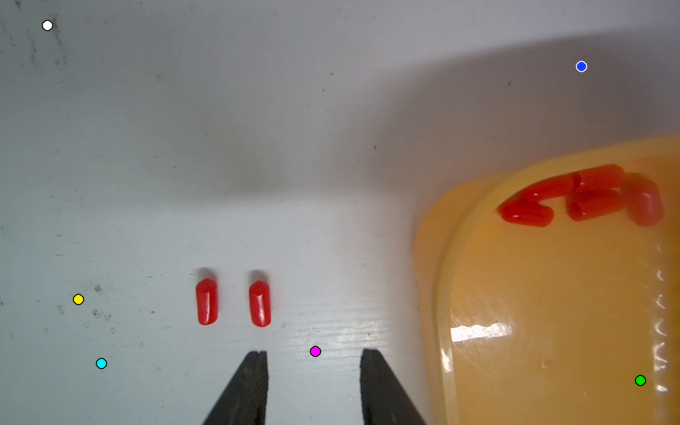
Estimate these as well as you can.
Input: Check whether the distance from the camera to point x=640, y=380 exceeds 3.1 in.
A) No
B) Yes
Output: B
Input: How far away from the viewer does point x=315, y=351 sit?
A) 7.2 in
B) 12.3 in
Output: A
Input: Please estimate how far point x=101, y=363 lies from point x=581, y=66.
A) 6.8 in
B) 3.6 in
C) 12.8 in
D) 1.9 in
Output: C
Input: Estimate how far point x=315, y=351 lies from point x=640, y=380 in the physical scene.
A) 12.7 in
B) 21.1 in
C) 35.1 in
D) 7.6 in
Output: D
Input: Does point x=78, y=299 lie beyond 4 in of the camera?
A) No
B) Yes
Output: B
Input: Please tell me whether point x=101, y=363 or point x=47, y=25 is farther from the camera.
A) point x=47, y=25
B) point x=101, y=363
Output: B
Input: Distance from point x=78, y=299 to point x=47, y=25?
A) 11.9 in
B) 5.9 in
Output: B
